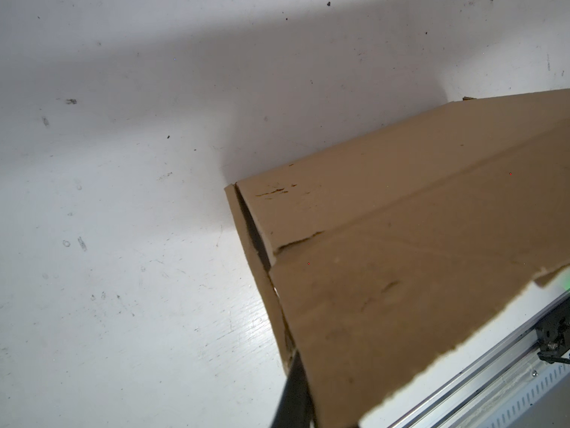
Roughly how far is the spot at 182,173 from the spot at 534,317 in the actual scene? (Unit: centimeters) Round it. Answer in JSON.
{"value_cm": 54}

Depth of the spot at 222,76 from the viewer? (Unit: centimeters) Round it. Answer in JSON.
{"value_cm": 24}

what's the real distance the spot at 220,154 to the spot at 280,83
(Unit: centimeters) Round it. Answer in JSON.
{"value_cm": 9}

